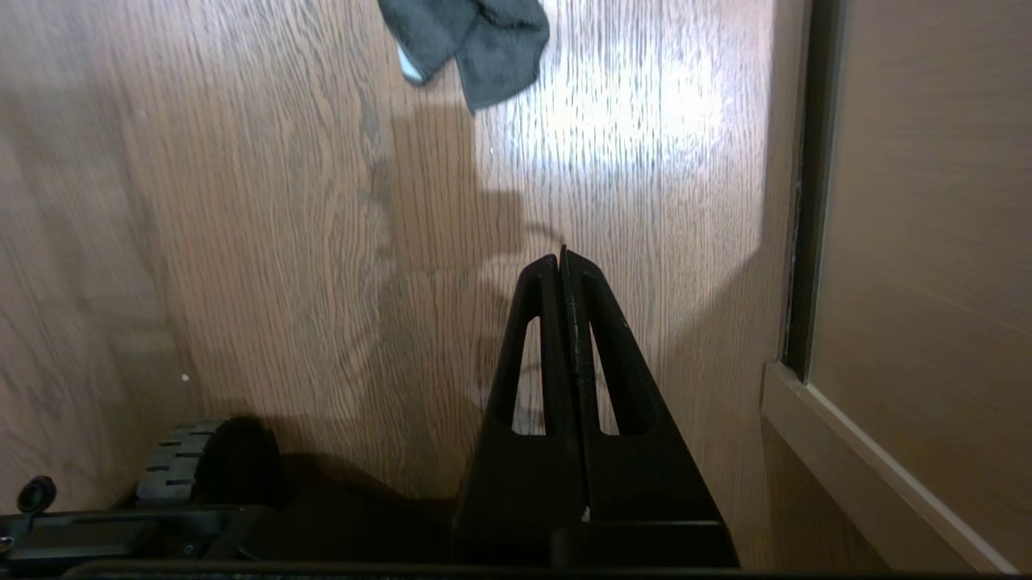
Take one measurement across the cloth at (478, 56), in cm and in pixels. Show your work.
True size ≈ 12.3 cm
Endpoints: (398, 56), (542, 56)
Size in the image = 542 − 398 = 144 px
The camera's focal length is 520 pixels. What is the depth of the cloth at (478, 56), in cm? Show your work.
Depth = focal length × true size ÷ size in the image = 520 × 12.3 ÷ 144 = 44.4 cm
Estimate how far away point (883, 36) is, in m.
0.34
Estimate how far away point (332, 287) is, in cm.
51.8
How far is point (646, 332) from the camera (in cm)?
53.1
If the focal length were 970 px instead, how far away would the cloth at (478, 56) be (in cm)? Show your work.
Depth = focal length × true size ÷ size in the image = 970 × 12.3 ÷ 144 = 82.9 cm
